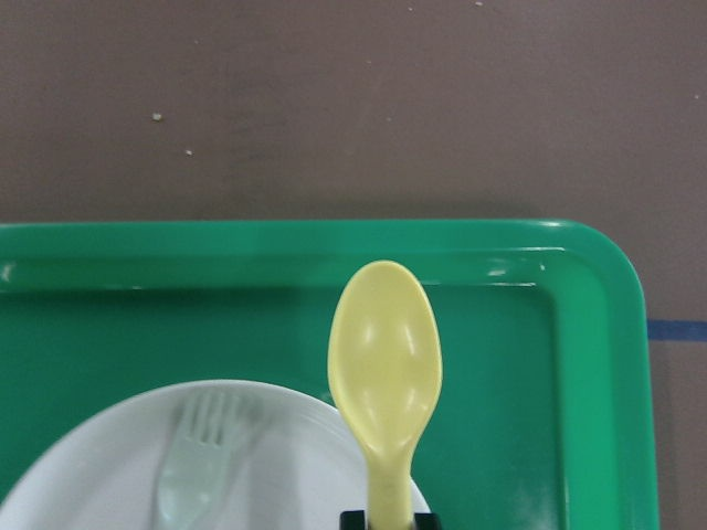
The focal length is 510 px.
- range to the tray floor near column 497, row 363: 0.237 m.
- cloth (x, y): No cloth in this image.
